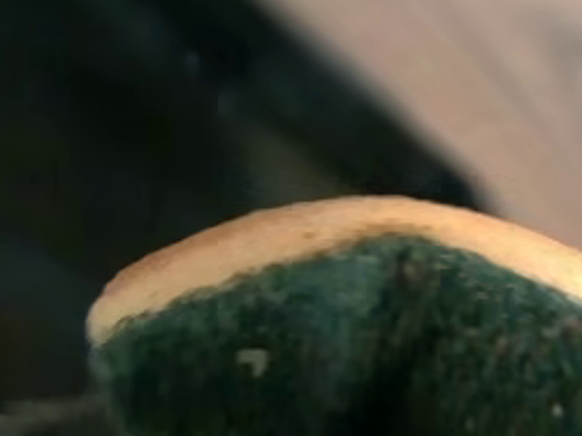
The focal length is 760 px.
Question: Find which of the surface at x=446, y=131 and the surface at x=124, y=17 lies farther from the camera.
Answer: The surface at x=446, y=131

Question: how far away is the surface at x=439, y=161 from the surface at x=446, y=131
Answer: 1.2 cm

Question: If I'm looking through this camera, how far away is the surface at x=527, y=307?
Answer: 6.3 cm

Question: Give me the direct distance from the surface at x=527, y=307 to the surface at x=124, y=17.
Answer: 16.8 cm

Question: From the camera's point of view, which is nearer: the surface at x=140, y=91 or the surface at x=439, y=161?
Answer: The surface at x=140, y=91

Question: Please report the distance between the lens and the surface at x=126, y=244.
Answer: 20.0 cm

